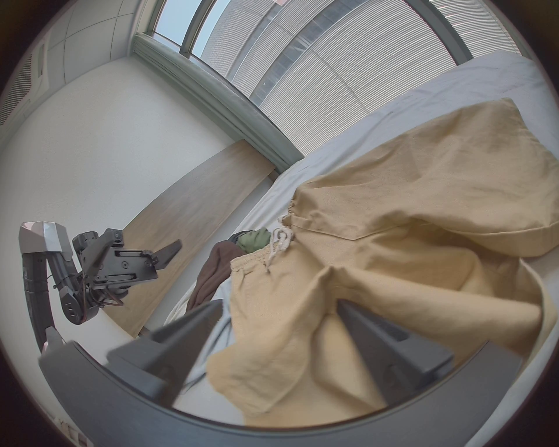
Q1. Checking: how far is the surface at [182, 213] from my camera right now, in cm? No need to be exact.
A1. I'd say 78 centimetres.

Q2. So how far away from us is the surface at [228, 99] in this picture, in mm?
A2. I'd estimate 935 millimetres.

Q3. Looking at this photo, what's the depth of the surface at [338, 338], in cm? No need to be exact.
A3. Maybe 9 centimetres.

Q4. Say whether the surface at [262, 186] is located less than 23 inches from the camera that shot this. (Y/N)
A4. N.

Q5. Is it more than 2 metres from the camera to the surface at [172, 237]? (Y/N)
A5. N.

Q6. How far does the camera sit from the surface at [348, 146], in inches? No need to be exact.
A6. I'd say 18 inches.

